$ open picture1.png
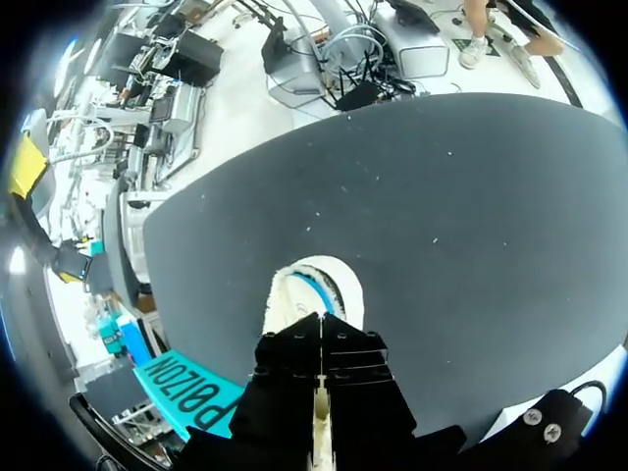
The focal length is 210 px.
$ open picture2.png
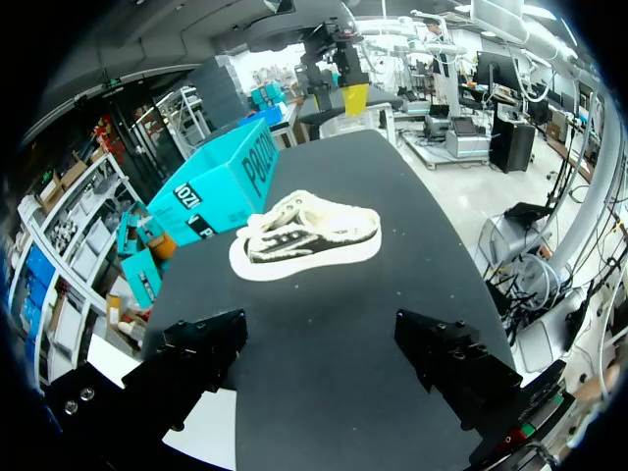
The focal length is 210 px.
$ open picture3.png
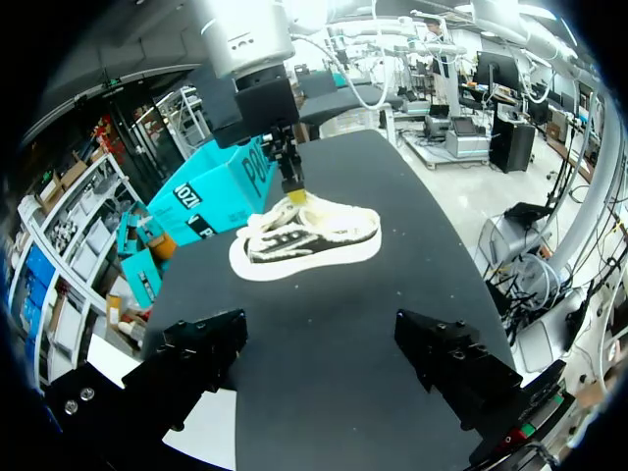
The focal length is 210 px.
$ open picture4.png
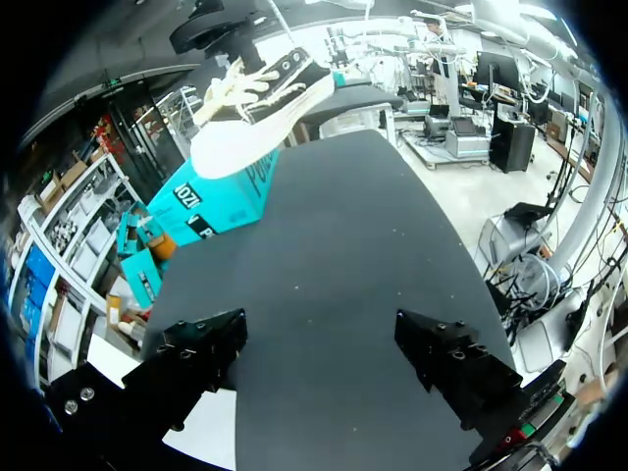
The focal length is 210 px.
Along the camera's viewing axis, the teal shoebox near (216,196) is 15.6 inches out.
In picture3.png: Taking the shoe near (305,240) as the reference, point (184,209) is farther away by 4.7 inches.
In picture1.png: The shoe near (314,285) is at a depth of 6.0 inches.
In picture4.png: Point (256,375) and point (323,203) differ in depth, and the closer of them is point (256,375).
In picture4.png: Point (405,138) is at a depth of 79.3 inches.
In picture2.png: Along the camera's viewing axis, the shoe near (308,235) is 10.8 inches out.
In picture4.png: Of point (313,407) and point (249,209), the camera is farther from point (249,209).
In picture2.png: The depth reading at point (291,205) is 12.5 inches.
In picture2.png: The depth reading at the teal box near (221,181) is 14.6 inches.
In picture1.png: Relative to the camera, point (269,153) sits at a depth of 8.4 inches.
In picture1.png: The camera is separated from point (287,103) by 31.8 inches.
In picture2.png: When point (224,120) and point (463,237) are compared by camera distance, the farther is point (224,120).
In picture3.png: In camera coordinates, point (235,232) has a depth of 18.1 inches.
